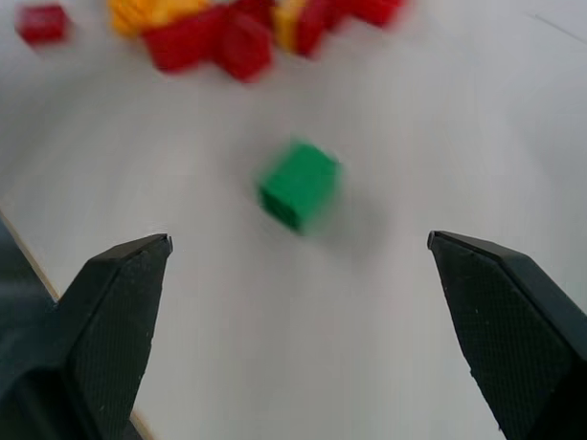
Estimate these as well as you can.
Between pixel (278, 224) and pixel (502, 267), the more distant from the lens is pixel (278, 224).
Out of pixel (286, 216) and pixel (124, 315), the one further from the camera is pixel (286, 216).
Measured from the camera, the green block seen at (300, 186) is 7.8 in away.
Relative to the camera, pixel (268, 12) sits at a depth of 10.9 in.
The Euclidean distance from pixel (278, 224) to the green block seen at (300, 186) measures 1.3 in.
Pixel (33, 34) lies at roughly 10.9 in from the camera.
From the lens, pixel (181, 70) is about 10.8 in away.
